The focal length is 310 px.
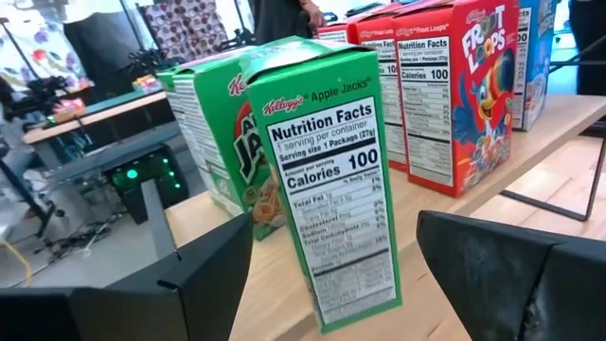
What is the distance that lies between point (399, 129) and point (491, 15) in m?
0.093

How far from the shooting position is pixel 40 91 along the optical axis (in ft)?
6.715

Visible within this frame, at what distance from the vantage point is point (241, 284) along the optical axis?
0.092 meters

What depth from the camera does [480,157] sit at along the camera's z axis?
0.217m

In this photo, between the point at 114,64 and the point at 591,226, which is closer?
the point at 591,226

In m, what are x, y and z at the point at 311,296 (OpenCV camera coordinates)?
(0.002, 0.055, 0.137)

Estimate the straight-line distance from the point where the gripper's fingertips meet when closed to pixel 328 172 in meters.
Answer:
0.020

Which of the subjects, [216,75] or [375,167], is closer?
[375,167]

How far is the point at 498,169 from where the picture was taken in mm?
234

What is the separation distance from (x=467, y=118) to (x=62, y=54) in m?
3.094

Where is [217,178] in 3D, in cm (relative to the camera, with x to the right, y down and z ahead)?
(-6.6, 0.4, 23.0)

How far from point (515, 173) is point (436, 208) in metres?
0.079

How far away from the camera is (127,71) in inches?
89.66

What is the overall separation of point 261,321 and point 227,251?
10.2cm

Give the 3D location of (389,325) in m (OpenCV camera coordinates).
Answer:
(0.084, 0.153, 0.307)

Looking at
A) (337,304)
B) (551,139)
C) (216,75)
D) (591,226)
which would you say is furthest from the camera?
(591,226)

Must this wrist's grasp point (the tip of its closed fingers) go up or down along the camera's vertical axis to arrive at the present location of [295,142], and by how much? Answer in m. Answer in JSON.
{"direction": "up", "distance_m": 0.030}

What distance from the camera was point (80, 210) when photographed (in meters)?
2.238

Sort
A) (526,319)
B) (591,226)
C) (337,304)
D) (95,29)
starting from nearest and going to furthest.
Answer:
(526,319)
(337,304)
(591,226)
(95,29)

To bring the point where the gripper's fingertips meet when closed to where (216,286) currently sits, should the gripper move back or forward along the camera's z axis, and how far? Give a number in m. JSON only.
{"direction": "back", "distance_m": 0.036}

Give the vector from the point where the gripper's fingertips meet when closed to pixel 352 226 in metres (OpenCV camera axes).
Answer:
(0.009, 0.003, 0.015)

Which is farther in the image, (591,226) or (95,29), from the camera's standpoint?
(95,29)

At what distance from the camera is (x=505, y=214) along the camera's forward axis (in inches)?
16.16

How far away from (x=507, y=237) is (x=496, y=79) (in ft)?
0.581

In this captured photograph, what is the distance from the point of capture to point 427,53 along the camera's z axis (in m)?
0.187

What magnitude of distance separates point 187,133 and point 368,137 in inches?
7.08

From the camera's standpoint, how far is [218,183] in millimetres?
236
